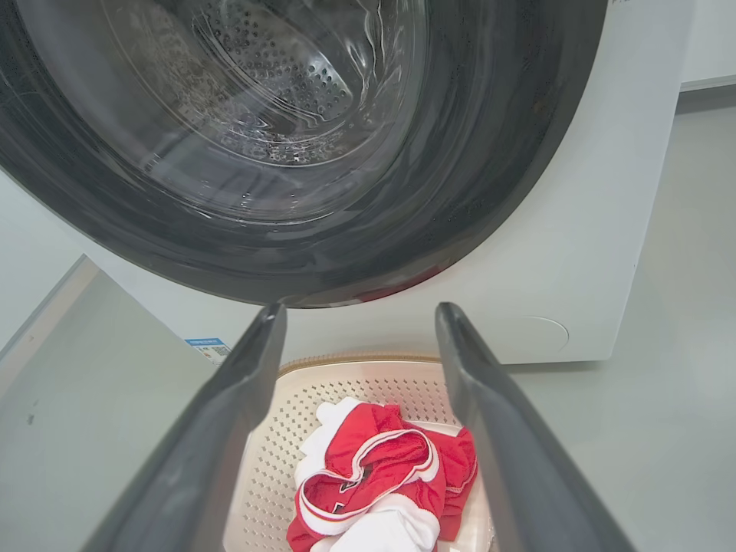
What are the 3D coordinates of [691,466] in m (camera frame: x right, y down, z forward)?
(0.369, 0.216, 0.396)

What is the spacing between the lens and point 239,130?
371 millimetres

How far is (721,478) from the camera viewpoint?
1.240ft

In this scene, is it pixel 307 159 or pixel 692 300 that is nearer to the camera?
pixel 307 159

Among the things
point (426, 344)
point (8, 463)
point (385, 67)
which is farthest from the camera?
point (8, 463)

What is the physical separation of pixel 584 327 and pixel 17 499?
1.043 m

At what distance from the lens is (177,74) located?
0.347 m

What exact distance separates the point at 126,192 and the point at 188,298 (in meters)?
0.156

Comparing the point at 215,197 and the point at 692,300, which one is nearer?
the point at 215,197

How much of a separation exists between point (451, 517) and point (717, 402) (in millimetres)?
361

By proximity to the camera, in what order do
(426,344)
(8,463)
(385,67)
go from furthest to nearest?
(8,463)
(426,344)
(385,67)

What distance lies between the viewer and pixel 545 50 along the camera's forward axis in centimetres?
24.7

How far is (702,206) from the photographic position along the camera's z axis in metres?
0.661

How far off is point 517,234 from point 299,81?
241 mm

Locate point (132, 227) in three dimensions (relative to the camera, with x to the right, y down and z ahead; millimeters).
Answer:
(-244, -50, 400)

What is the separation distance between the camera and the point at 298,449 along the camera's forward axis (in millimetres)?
499

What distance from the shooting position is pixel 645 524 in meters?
0.371

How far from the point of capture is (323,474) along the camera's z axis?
1.370ft

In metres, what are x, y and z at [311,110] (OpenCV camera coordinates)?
(-0.050, -0.149, 0.356)

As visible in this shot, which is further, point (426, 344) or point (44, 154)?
point (426, 344)

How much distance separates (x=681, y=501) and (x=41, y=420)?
46.39 inches

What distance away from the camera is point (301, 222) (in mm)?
380

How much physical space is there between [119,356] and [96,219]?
0.649 m
